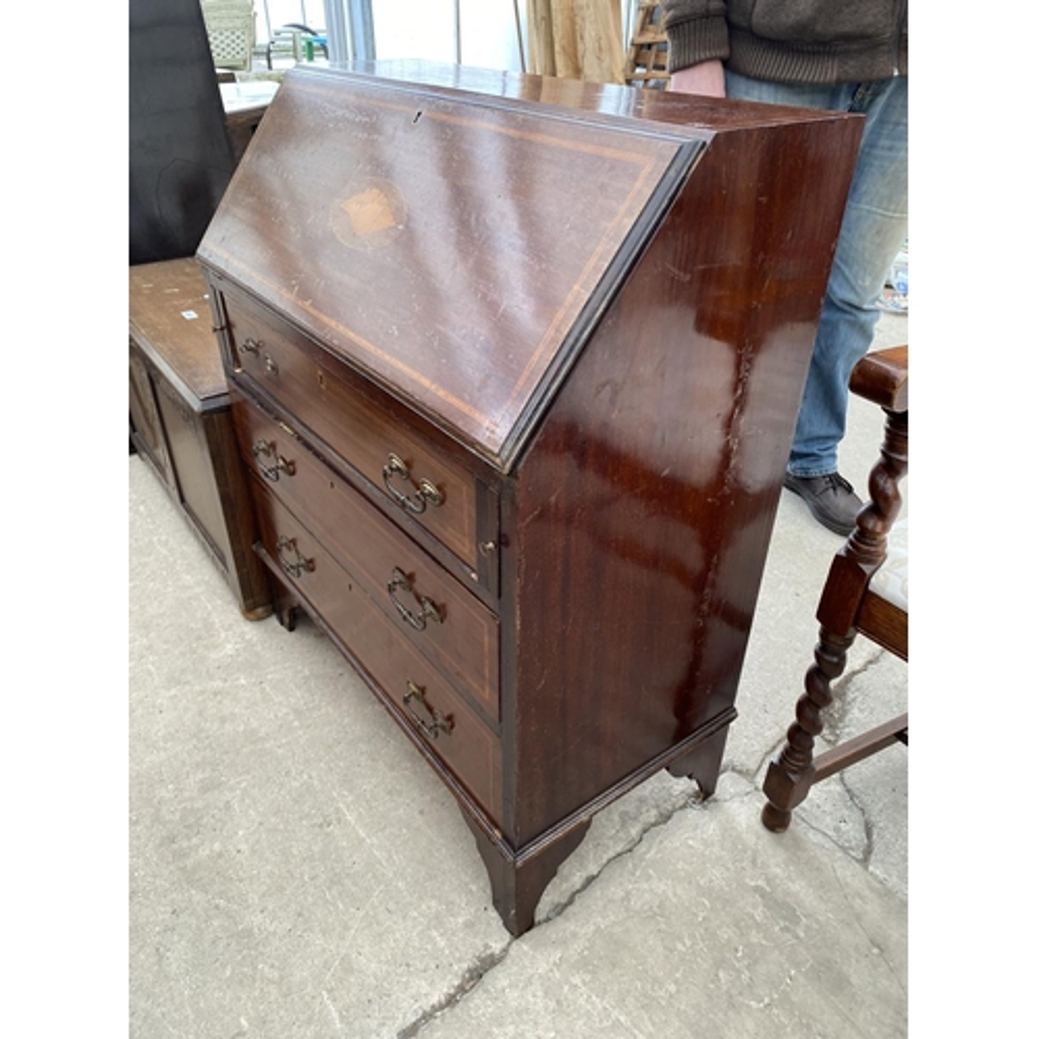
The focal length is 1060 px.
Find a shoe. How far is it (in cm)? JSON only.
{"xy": [828, 499], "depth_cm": 241.0}
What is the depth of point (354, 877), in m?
1.618
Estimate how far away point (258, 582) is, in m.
2.108
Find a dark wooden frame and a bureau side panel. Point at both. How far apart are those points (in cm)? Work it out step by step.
Dark wooden frame: at (853, 605), depth ≈ 141.5 cm
Bureau side panel: at (668, 476), depth ≈ 124.9 cm
Difference across the image ≈ 31.6 cm
Depth difference = 141.5 - 124.9 = 16.6 cm
Straight-line distance = √(difference across the image² + depth difference²) = √(31.6² + 16.6²) = 35.7 cm
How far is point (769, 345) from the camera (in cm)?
125.2
